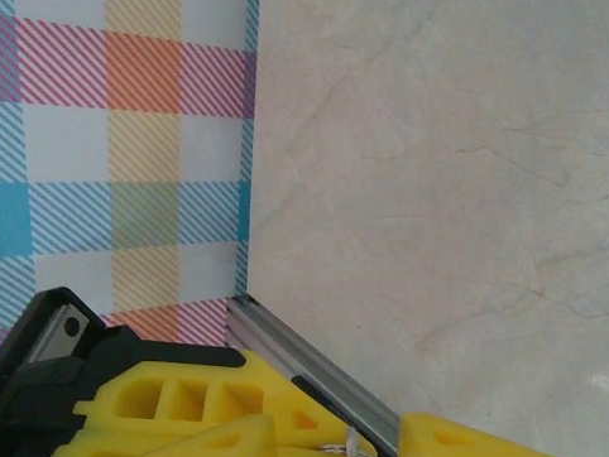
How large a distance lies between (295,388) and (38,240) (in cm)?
57.5

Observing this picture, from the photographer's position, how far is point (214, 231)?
71.3cm

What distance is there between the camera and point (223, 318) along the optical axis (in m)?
0.75

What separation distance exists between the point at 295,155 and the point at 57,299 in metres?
0.41

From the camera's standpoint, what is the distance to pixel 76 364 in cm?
12.7

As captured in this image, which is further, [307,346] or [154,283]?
[154,283]

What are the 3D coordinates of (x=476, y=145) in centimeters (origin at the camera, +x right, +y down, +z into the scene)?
(11.8, -5.6, 33.5)

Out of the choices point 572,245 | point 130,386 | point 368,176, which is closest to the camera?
point 130,386

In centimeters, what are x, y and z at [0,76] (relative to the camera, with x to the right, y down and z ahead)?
(-32.4, -16.2, 54.9)

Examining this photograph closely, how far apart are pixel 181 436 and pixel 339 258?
383mm

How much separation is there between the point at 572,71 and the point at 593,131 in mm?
37

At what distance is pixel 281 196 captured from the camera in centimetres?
58.4

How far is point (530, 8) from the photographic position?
29.6cm

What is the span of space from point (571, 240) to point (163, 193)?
51.6 centimetres

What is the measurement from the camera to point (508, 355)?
0.32 metres

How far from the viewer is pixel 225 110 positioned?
68.2 centimetres

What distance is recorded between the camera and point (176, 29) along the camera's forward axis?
627mm

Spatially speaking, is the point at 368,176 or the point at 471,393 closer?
the point at 471,393

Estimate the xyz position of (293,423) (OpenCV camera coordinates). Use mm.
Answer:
(-2, 45, 113)

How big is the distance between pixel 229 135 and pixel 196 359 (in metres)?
0.59

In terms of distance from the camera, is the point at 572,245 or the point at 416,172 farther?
the point at 416,172

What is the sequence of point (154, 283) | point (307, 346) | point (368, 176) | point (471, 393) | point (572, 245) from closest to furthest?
point (572, 245)
point (471, 393)
point (368, 176)
point (307, 346)
point (154, 283)

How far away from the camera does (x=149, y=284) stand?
26.87 inches
